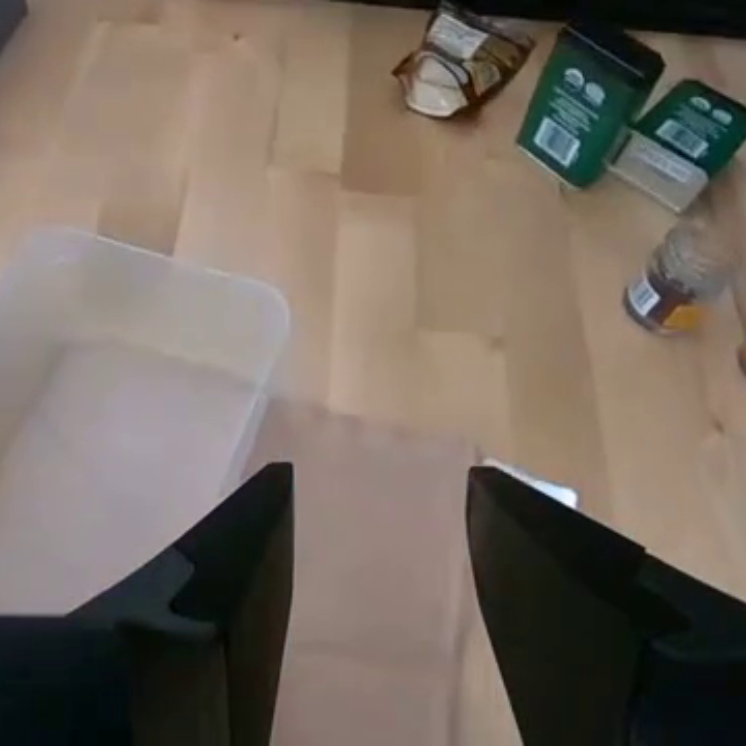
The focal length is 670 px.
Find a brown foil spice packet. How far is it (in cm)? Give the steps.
Position in the image: (473, 52)
Opposite edges: (422, 39), (497, 91)
Size in pixels = √((497 − 422)² + (91 − 39)²) = 91 px
Actual size ≈ 6.5 cm
Distance = focal length × actual size ÷ size in pixels = 670 × 6.5 ÷ 91 = 47.9 cm
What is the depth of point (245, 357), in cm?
35.5
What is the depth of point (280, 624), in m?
0.09
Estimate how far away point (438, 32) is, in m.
0.48
